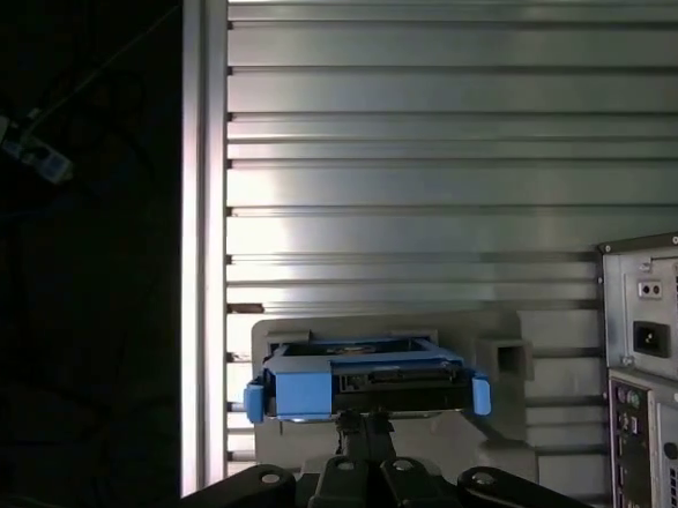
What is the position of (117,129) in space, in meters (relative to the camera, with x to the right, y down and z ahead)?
(-0.598, -0.334, 1.218)

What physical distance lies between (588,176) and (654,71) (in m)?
0.110

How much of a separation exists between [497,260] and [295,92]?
219mm

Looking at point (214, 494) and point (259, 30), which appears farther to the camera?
point (259, 30)

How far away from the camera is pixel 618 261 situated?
0.369 meters

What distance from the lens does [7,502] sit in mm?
1145

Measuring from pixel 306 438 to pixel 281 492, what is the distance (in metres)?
0.267

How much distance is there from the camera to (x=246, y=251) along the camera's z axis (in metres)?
0.374

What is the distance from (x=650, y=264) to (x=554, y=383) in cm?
11.8

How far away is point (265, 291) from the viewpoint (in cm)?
37.3

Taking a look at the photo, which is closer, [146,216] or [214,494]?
[214,494]

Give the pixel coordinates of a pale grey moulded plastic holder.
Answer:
(506,353)

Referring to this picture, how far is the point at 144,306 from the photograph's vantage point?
1188 millimetres

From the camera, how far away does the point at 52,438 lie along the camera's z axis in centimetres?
115.6

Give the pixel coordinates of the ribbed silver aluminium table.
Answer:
(423,150)

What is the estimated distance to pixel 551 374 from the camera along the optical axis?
0.375 meters

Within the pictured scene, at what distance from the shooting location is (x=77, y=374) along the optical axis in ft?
3.829

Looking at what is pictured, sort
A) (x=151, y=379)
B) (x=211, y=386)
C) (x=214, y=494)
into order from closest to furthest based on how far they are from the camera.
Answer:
(x=214, y=494)
(x=211, y=386)
(x=151, y=379)

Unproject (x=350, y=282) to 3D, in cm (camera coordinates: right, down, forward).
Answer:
(0.9, 2.3, 37.6)
